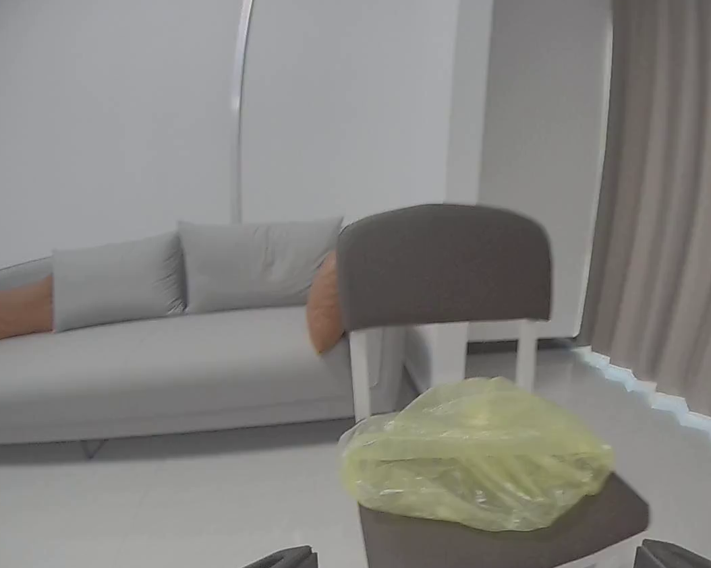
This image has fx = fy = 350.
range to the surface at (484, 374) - 169 cm
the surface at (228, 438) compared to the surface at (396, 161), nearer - the surface at (228, 438)
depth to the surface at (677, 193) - 124 cm
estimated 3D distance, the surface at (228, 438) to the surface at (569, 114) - 239 cm
